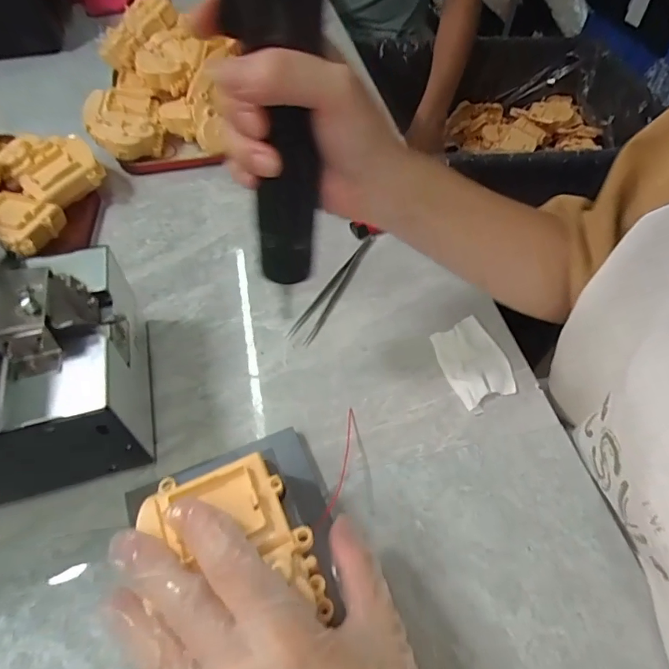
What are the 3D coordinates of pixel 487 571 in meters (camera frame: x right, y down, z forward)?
(0.090, 0.138, 0.265)

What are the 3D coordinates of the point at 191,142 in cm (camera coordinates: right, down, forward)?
(-15.6, -21.0, 50.4)

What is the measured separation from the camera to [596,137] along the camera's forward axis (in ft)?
2.75

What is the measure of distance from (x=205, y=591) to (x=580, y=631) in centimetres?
20.4

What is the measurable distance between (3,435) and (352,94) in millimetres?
231

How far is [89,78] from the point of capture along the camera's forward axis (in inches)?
24.80

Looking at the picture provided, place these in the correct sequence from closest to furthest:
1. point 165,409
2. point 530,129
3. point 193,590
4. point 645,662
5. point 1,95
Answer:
point 193,590, point 645,662, point 165,409, point 1,95, point 530,129

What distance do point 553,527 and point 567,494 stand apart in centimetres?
2.4

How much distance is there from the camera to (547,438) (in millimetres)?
310

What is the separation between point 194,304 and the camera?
386 mm

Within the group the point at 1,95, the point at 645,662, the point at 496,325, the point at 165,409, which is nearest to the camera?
the point at 645,662

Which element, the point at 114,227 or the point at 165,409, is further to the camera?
the point at 114,227

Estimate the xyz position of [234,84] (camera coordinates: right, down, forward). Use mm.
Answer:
(-41, -103, 188)

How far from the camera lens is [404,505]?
0.945 feet

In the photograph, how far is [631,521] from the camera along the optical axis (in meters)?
0.23

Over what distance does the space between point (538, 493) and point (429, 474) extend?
70mm

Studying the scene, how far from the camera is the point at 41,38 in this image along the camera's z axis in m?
0.62

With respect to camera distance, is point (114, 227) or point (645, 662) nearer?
point (645, 662)

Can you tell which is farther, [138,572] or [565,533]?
[565,533]

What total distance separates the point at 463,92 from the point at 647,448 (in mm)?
897

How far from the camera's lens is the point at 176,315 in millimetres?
379

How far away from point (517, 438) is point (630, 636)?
4.72 inches

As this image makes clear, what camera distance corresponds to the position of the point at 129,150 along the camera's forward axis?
1.512 feet
